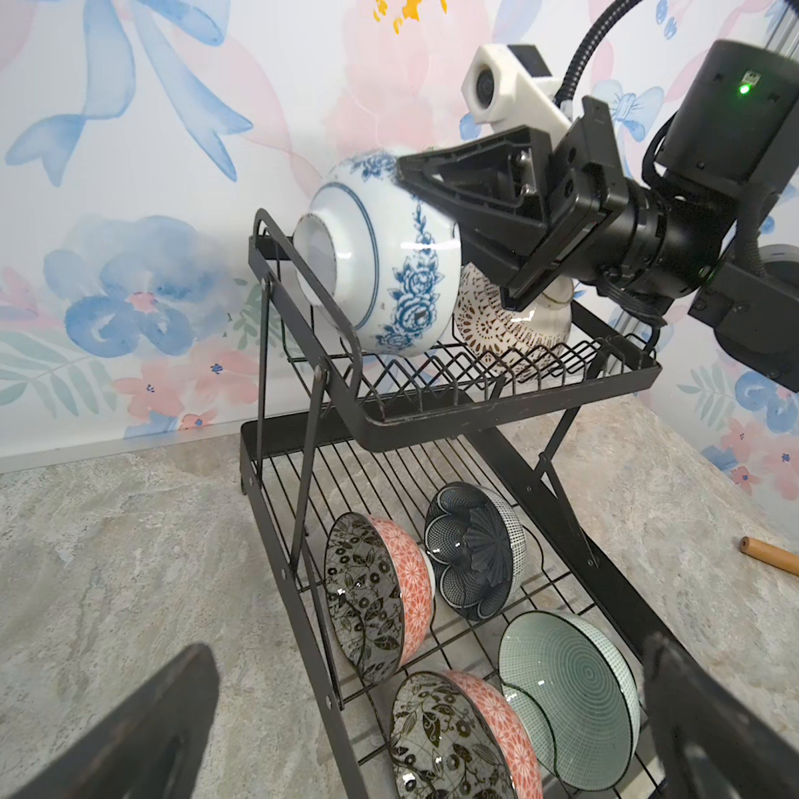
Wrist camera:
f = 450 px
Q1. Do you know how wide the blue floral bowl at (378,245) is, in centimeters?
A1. 7.2 cm

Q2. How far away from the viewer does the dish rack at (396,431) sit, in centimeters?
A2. 21.6 cm

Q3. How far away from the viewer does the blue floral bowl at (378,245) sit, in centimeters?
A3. 22.5 cm

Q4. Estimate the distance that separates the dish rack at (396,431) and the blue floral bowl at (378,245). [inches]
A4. 3.5 in

